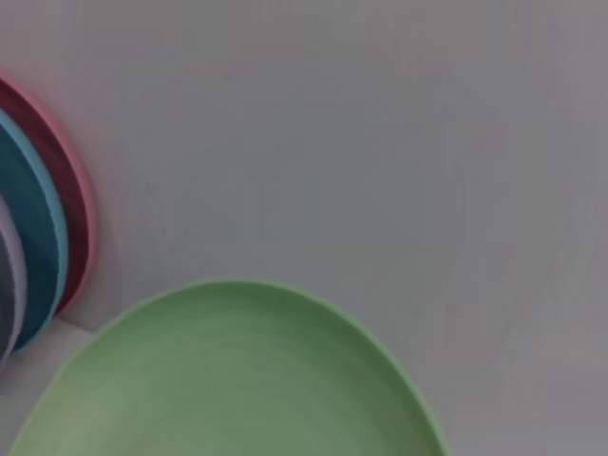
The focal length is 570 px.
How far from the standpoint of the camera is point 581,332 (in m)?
0.310

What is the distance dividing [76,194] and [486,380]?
0.269 m

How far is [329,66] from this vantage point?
28.8cm

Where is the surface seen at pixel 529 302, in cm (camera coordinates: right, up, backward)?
(11.8, -3.9, -31.1)

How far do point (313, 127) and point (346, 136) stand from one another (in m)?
0.018

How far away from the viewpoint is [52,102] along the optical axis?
13.36 inches

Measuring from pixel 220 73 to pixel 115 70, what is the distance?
0.212 feet

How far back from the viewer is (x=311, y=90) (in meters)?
0.295

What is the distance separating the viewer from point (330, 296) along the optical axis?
343 millimetres

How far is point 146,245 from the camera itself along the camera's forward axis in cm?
36.4

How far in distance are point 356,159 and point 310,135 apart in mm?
28

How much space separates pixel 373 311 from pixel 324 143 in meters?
0.105

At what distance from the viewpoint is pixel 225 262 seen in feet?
1.158

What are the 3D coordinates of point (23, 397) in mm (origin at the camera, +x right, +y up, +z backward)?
(-189, -111, -382)

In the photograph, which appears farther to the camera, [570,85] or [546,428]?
[546,428]

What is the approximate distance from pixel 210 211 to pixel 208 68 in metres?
0.082

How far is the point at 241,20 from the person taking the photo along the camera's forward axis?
294mm

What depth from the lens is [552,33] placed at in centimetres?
24.9

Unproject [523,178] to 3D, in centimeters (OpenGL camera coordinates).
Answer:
(10.4, 2.5, -28.1)
